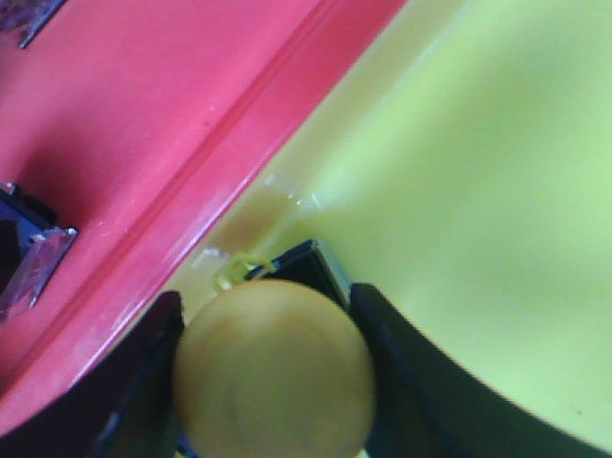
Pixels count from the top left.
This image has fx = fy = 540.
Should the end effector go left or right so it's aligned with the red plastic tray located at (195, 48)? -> Left for the red plastic tray located at (195, 48).
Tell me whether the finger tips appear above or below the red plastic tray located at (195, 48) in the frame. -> In the frame, the finger tips are below the red plastic tray located at (195, 48).
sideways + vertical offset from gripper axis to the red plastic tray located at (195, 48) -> Move 2.5 cm to the left and 5.1 cm up.
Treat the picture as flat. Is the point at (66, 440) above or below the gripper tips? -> In the picture, the point at (66, 440) is below the gripper tips.
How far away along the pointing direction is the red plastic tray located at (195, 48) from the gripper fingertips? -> The red plastic tray located at (195, 48): 7.7 cm.
